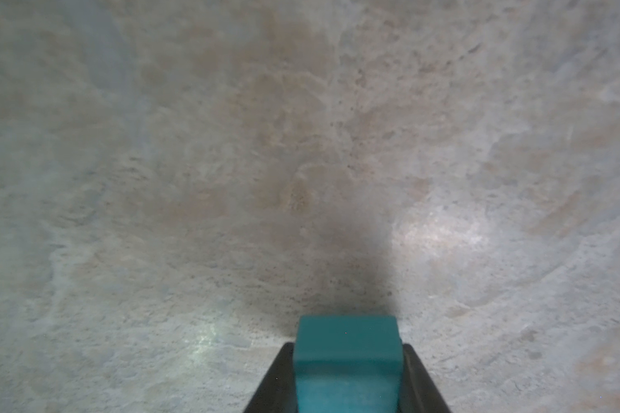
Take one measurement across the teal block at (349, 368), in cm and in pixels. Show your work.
Real size ~ 3.0 cm
Endpoints: (294, 368), (402, 368)
Size in pixels = 402 - 294 = 108 px
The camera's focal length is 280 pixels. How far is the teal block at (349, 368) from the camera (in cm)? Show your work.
Depth = focal length * real size / size in pixels = 280 * 3.0 / 108 = 7.8 cm
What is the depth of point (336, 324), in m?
0.086
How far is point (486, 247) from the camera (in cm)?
8.7
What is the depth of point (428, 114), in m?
0.068
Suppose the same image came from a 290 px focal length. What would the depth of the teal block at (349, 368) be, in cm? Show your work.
Depth = focal length * real size / size in pixels = 290 * 3.0 / 108 = 8.1 cm
